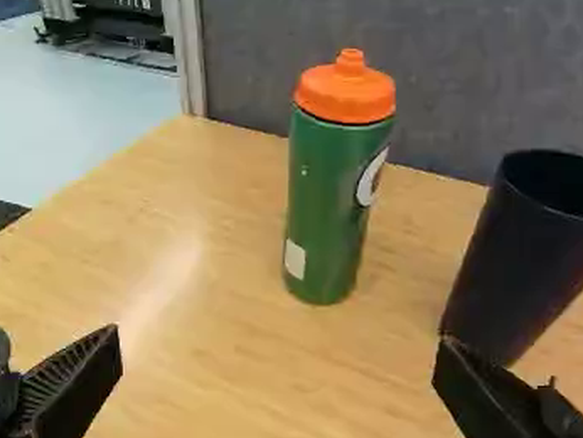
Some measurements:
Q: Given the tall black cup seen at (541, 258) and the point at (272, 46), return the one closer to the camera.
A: The tall black cup seen at (541, 258) is nearer.
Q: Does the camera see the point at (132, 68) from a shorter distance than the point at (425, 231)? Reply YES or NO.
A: NO
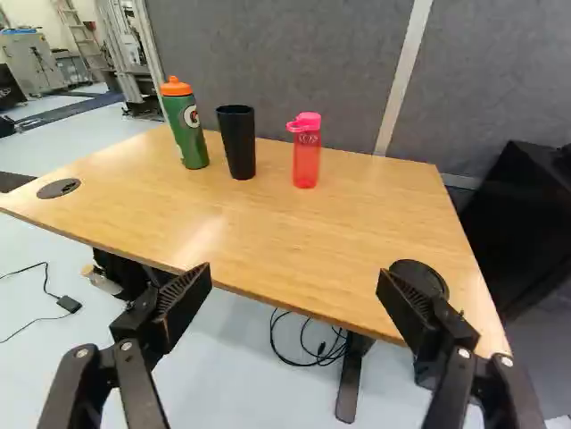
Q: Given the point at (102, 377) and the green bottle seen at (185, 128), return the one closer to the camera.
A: The point at (102, 377) is nearer.
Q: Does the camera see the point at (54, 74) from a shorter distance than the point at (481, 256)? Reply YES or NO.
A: NO
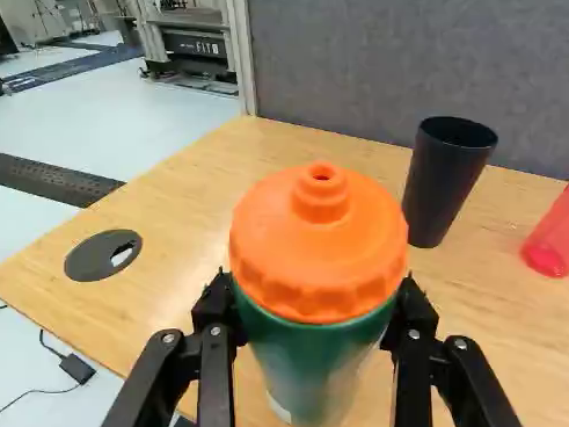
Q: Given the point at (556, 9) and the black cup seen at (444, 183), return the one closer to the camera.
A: The black cup seen at (444, 183) is nearer.
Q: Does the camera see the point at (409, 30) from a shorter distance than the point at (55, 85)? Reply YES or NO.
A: YES
